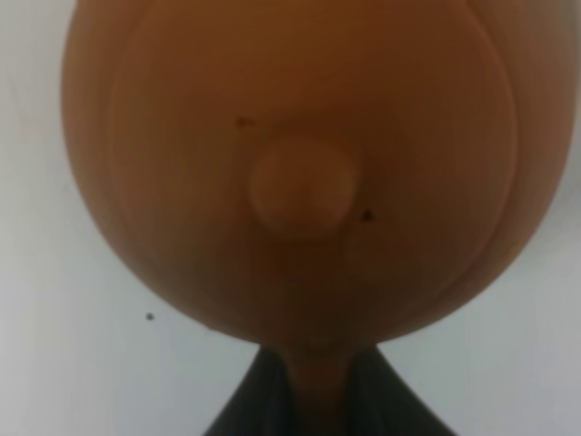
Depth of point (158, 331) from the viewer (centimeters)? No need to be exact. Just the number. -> 18
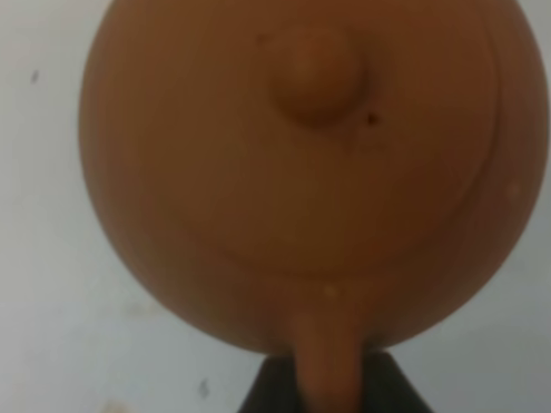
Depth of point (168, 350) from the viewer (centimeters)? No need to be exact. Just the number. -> 25
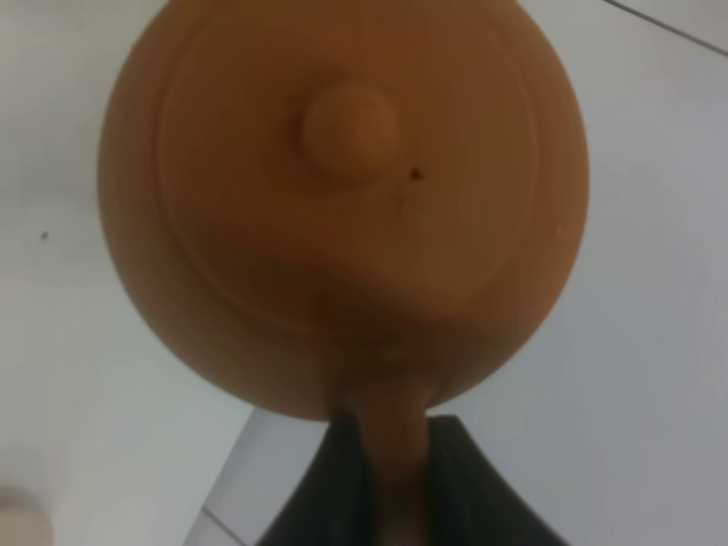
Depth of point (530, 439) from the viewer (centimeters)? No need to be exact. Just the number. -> 44
